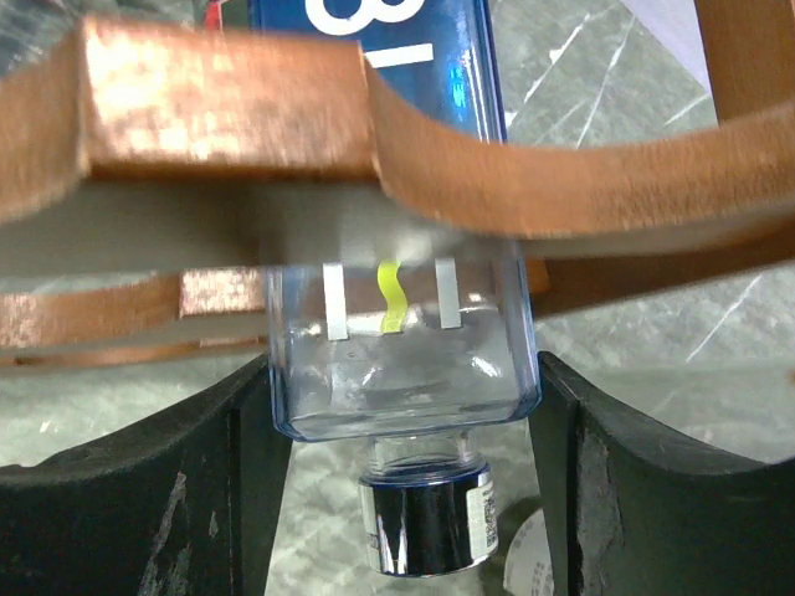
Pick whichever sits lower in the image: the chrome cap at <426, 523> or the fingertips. the chrome cap at <426, 523>
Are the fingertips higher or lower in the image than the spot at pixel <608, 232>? lower
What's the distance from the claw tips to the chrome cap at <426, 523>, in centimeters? 5.0
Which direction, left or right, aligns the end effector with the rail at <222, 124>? left
